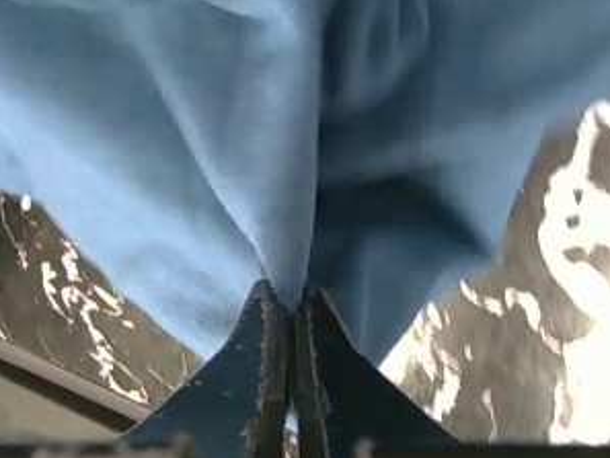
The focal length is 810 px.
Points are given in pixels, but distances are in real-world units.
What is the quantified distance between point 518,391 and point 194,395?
196mm

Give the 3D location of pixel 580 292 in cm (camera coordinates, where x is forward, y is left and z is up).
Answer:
(22.7, -7.8, -1.8)

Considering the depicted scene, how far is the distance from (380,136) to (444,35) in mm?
27

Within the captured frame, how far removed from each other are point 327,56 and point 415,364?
14.3cm

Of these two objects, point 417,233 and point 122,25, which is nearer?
point 122,25

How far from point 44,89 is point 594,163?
0.13 m

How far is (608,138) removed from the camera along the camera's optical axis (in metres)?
0.19

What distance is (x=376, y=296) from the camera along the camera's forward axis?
193 millimetres

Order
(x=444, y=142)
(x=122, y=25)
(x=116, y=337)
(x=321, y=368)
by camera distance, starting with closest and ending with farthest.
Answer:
(x=321, y=368)
(x=122, y=25)
(x=444, y=142)
(x=116, y=337)

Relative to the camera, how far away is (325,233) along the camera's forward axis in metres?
0.19

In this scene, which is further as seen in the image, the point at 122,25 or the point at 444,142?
the point at 444,142

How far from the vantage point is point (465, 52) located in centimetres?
17.9

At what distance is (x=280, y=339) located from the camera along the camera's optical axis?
0.11 metres

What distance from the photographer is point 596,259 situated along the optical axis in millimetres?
217

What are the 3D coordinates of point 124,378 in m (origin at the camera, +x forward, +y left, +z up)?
(0.404, 0.090, -0.075)

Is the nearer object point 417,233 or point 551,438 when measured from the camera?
point 417,233

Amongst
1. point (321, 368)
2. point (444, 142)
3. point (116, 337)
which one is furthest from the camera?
point (116, 337)

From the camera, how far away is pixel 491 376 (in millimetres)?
269

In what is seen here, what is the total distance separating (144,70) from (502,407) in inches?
7.00

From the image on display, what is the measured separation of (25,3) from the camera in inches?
6.29

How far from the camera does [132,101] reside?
16.7 centimetres

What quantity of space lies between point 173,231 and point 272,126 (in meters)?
0.04

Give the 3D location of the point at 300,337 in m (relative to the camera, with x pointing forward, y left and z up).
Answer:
(0.114, 0.001, -0.015)
